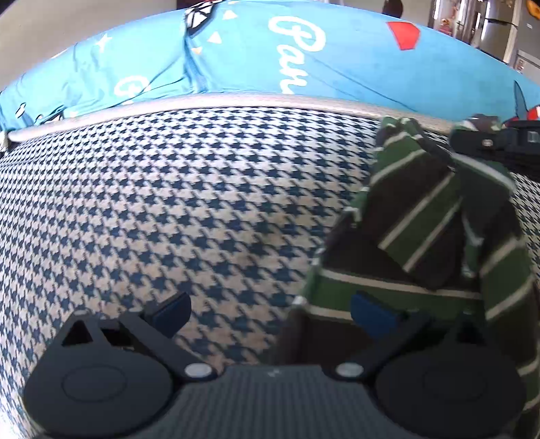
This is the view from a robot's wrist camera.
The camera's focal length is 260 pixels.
what depth is the surface at [155, 349] at
[centimetres] Just the number.
6.4
Okay, the surface at [206, 47] versus the surface at [63, 318]: which one's closer to the camera?
surface at [63, 318]
Report the depth value at the surface at [204, 193]. [centimetres] Just the number.
25.3
Seen from the camera, which is farther off, the surface at [424, 240] or the surface at [350, 66]?
surface at [350, 66]
What's the depth to the surface at [260, 173] (centimetres)? Just the number.
26.6
